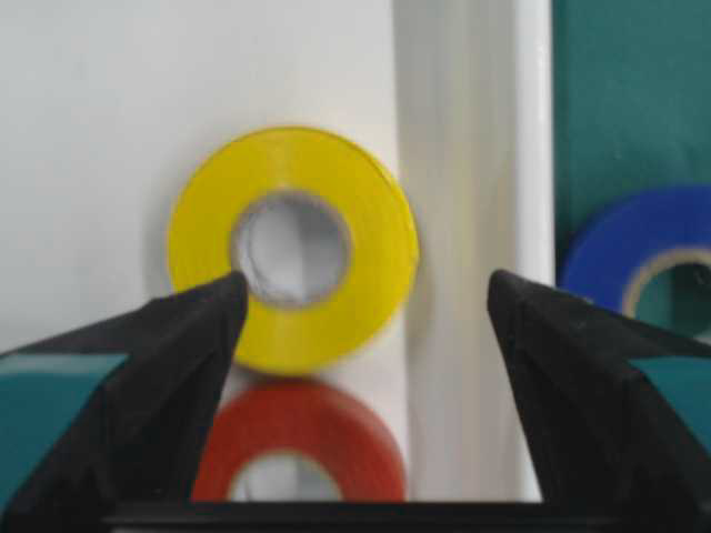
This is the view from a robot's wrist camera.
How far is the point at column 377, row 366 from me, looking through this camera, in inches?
Roughly 9 in from the viewpoint.
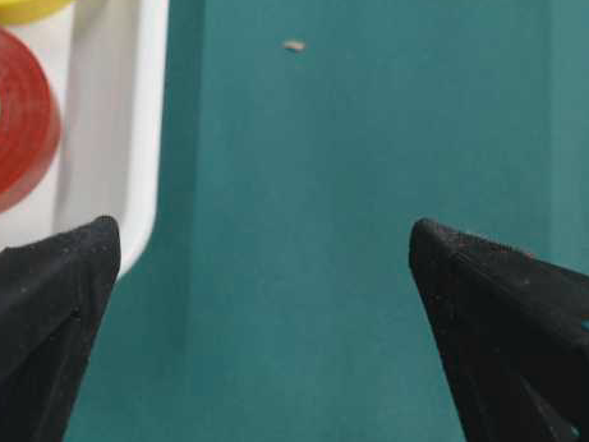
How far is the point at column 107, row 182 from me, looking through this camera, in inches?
Roughly 11 in from the viewpoint.
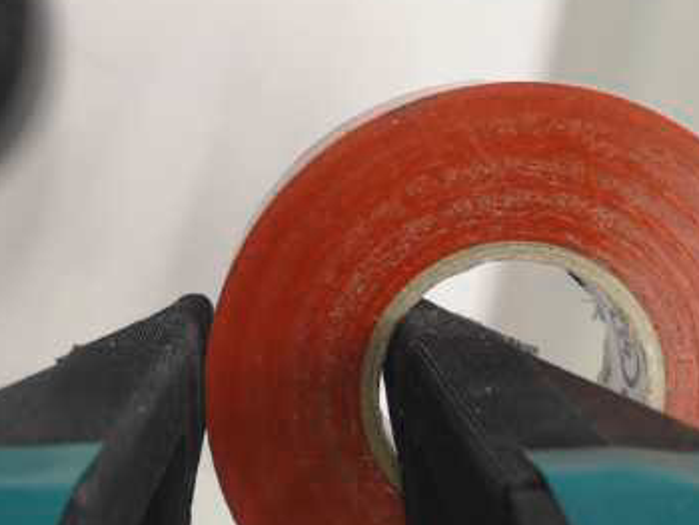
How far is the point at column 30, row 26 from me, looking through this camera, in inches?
Roughly 8 in from the viewpoint.
